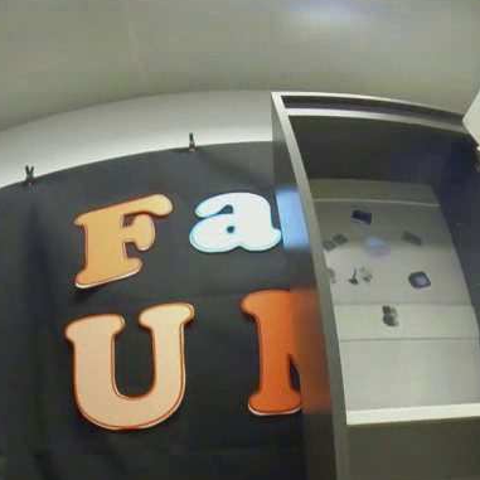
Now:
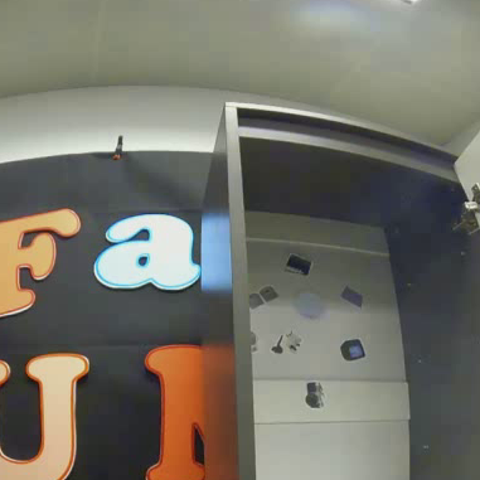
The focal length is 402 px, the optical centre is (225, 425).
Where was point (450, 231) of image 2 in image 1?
[475, 172]
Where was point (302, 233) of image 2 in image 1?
[361, 193]
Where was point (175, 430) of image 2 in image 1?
[272, 361]
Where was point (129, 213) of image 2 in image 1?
[212, 194]
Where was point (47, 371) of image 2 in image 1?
[157, 319]
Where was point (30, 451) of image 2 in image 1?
[144, 388]
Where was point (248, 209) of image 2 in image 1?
[310, 175]
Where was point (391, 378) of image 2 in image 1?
[457, 302]
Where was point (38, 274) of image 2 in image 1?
[141, 245]
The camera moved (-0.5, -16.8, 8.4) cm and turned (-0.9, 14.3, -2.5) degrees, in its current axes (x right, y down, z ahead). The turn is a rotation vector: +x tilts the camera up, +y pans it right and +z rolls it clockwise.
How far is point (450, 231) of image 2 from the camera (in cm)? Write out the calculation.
Same point in image 1: (475, 172)
Lens distortion: too large to triangulate
Estimated depth ≈ 48.6 cm
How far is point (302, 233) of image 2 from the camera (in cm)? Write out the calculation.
Same point in image 1: (361, 193)
Lens distortion: too large to triangulate
Estimated depth ≈ 65.3 cm
